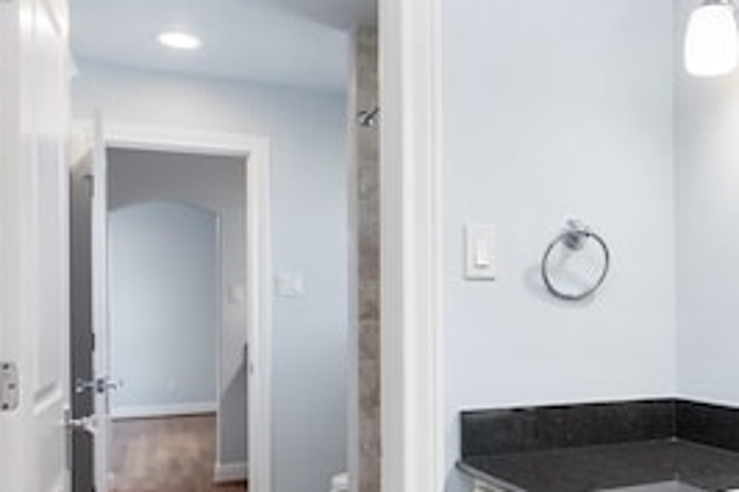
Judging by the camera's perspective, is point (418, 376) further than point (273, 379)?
No

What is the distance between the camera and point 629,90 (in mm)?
1747

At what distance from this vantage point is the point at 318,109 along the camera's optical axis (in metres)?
4.15

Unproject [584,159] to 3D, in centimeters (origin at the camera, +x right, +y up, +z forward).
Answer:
(50, 20, 170)

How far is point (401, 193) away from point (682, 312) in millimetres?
742

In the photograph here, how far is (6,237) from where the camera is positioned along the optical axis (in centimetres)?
149

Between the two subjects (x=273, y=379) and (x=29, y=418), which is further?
(x=273, y=379)

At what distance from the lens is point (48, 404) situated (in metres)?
1.76

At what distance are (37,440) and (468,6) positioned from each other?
1228 mm

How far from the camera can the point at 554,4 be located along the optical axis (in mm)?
1701

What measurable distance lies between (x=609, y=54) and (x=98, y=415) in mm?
2258

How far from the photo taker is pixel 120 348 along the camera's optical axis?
841 centimetres

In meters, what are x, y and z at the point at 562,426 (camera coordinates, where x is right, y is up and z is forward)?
(0.43, -0.40, 1.61)

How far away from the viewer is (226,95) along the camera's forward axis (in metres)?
4.03

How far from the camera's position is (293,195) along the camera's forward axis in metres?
4.08

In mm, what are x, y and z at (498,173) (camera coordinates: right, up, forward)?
(288, 153, 1628)

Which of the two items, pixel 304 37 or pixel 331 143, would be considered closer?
pixel 304 37

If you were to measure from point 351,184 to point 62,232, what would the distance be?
4.50 feet

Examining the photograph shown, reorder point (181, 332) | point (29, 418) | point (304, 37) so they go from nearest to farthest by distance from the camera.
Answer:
point (29, 418), point (304, 37), point (181, 332)

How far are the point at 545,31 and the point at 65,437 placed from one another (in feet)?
4.90

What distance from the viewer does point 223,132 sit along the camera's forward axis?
4007mm

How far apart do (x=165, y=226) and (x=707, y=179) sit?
7543mm

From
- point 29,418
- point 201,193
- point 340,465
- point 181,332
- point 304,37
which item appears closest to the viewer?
point 29,418
